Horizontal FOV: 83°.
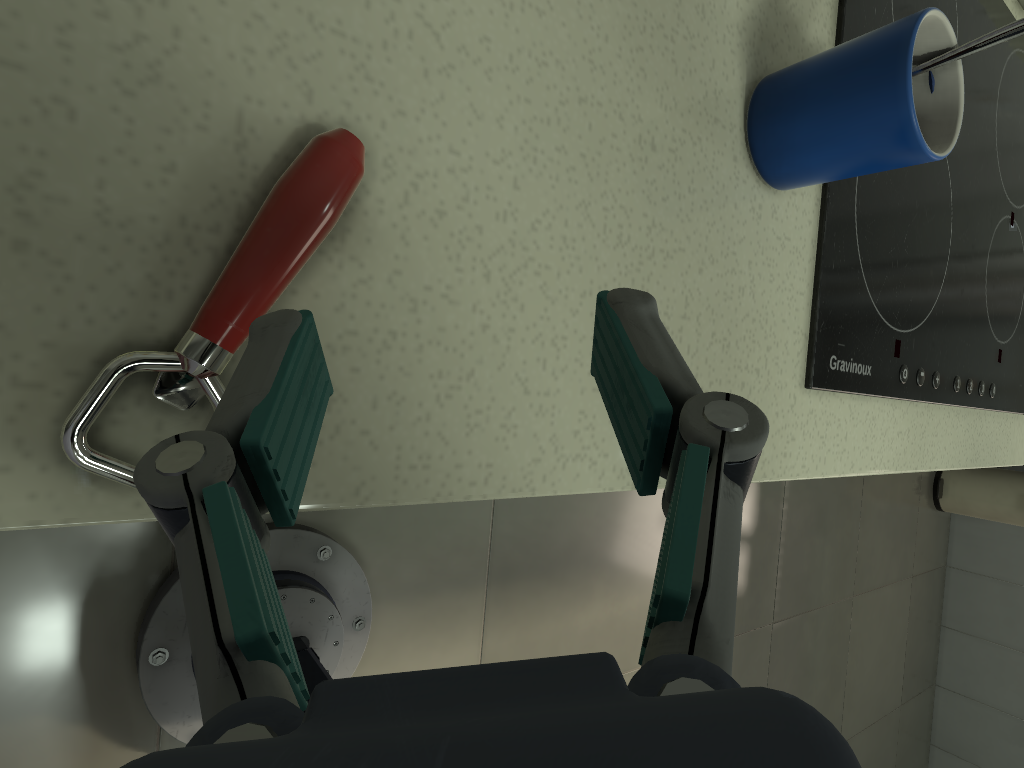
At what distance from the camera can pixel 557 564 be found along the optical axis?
1380mm

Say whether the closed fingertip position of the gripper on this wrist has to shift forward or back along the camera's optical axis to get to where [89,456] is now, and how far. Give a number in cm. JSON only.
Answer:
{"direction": "forward", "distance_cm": 4.0}

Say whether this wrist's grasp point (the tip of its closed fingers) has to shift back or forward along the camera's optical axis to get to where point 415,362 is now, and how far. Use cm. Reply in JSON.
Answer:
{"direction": "forward", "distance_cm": 11.2}

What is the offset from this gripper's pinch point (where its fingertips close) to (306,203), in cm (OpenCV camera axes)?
(-5.7, -5.7, 6.0)

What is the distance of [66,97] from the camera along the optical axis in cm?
17.5

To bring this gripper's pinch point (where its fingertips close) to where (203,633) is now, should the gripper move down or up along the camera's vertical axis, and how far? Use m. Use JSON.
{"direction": "down", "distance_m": 0.039}

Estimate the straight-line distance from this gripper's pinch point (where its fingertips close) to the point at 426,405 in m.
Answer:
0.120

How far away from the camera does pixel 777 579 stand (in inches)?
77.94

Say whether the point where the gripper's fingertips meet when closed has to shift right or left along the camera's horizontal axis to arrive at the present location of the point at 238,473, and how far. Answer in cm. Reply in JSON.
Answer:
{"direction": "left", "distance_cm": 3.6}

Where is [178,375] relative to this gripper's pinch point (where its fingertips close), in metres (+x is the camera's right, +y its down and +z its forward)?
(-0.097, 0.002, 0.053)

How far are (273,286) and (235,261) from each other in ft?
0.045

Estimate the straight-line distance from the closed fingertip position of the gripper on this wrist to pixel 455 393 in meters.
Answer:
0.126

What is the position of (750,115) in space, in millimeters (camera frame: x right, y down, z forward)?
(153, -172, 372)

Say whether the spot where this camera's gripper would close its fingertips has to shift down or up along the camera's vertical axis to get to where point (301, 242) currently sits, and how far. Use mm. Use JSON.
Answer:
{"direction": "up", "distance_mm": 44}

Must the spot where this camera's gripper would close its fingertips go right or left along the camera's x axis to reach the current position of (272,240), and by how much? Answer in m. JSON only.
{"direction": "left", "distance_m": 0.068}

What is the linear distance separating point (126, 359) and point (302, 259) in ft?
0.205

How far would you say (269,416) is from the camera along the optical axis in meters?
0.105

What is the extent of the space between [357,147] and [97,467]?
0.135 metres

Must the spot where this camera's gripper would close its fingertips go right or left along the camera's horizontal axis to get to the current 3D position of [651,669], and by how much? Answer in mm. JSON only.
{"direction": "right", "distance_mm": 28}

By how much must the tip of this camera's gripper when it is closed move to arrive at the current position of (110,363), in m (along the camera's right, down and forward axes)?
(-0.110, -0.002, 0.040)
